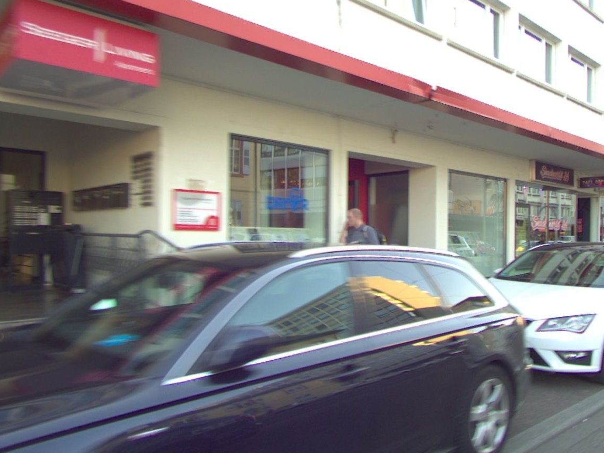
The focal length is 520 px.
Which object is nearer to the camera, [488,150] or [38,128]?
[38,128]

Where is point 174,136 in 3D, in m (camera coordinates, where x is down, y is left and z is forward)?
(-1.10, 1.61, 6.67)

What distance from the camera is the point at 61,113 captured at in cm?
602

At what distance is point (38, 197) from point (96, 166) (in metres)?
1.37

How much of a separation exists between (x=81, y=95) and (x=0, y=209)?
14.0 feet

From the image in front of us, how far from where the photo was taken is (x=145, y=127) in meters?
6.81

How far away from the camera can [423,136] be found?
33.3 ft

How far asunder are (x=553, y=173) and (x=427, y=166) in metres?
5.08

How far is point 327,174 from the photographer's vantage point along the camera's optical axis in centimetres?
856

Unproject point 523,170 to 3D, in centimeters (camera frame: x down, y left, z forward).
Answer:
(-133, -543, 1286)

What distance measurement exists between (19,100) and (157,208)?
1.88 meters

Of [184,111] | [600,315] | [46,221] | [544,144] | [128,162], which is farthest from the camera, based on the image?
[544,144]

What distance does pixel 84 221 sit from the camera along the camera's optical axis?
8.60 m

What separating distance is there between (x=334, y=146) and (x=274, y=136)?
126 centimetres

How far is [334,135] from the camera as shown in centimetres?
854

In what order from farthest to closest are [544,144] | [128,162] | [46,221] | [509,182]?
[509,182] > [544,144] > [46,221] > [128,162]

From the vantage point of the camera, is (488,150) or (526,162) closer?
(488,150)

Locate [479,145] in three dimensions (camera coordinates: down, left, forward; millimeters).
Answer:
(-1716, -3908, 11536)

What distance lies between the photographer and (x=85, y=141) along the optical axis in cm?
855

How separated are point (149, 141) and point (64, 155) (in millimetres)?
3316

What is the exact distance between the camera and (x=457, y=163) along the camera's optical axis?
1099cm

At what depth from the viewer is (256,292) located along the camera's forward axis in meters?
3.60

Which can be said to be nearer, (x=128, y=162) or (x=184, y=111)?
(x=184, y=111)
